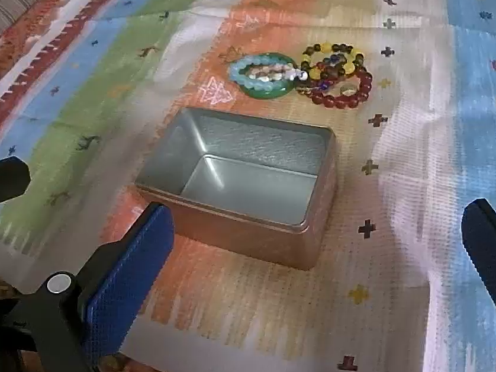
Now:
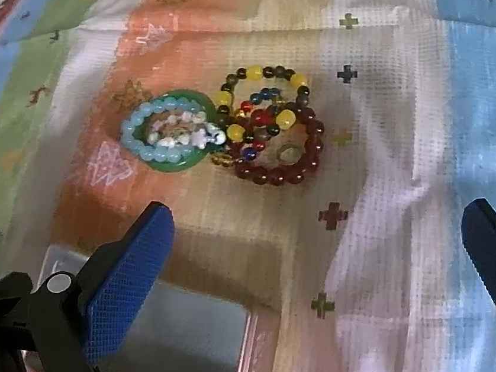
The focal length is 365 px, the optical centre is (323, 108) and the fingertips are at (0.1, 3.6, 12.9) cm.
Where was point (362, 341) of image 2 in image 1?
[396, 190]
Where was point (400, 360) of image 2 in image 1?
[422, 209]
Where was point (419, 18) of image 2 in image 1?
[436, 24]
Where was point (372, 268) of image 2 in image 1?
[403, 150]
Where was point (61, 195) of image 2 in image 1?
[171, 108]
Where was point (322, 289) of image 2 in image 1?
[370, 157]
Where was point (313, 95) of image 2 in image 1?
[366, 61]
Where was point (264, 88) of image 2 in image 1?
[332, 55]
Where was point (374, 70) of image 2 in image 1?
[405, 50]
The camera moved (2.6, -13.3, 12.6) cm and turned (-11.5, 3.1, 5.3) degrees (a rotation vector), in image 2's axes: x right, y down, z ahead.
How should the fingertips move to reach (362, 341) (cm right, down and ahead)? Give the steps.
Match in image 1: (396, 190)
Lens distortion: too large to triangulate
Depth ≈ 18.1 cm
Right of the camera ≈ 2.3 cm
Down from the camera ≈ 13.6 cm
From the fingertips = (right, down, depth) - fingertips = (2.3, 13.6, 18.1) - (0.1, 3.6, 12.9) = (2.2, 10.0, 5.2) cm
Between the fingers? no
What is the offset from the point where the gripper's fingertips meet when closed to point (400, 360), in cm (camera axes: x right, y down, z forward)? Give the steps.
Match in image 1: (422, 209)
Lens distortion: too large to triangulate
Depth ≈ 17.5 cm
Right of the camera ≈ 4.5 cm
Down from the camera ≈ 14.9 cm
From the fingertips = (right, down, depth) - fingertips = (4.5, 14.9, 17.5) - (0.1, 3.6, 12.9) = (4.4, 11.3, 4.6) cm
Between the fingers? no
